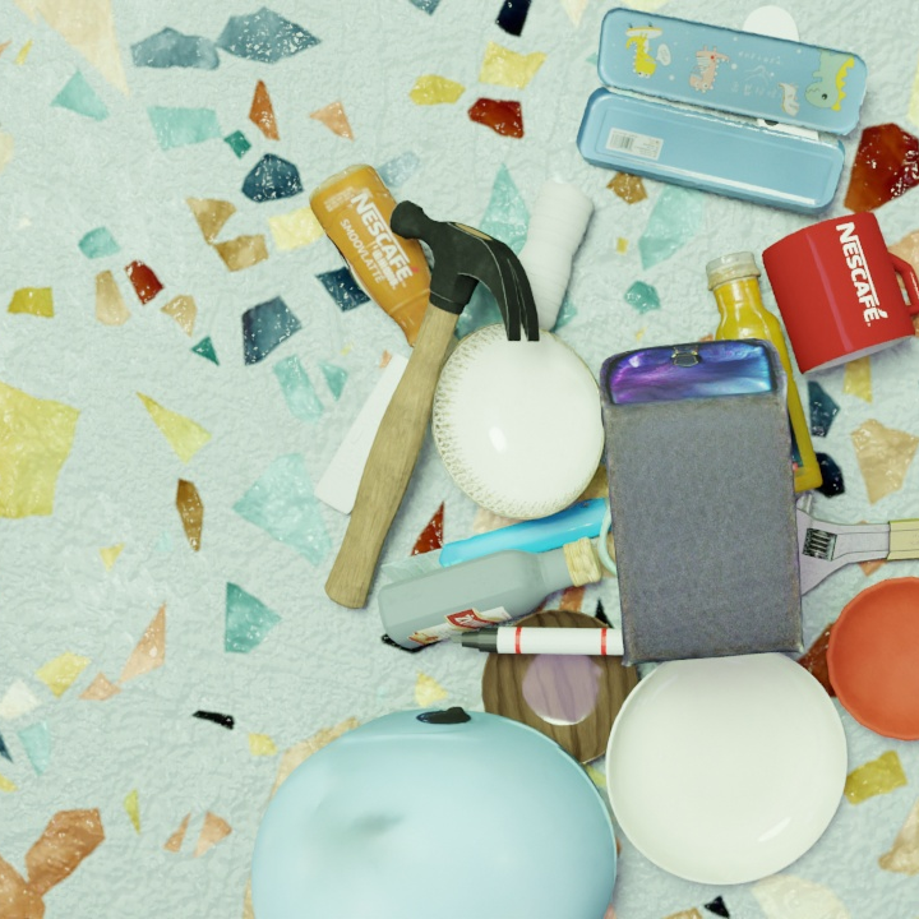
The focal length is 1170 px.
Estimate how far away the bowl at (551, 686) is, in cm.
90.1
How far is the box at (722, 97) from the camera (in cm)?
89.7
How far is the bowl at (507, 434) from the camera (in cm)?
88.2
